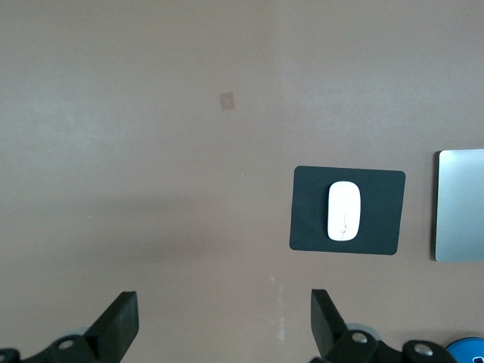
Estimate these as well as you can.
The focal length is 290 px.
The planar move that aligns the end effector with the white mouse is 193 mm right and 2 mm up.
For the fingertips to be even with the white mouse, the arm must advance 370 mm.
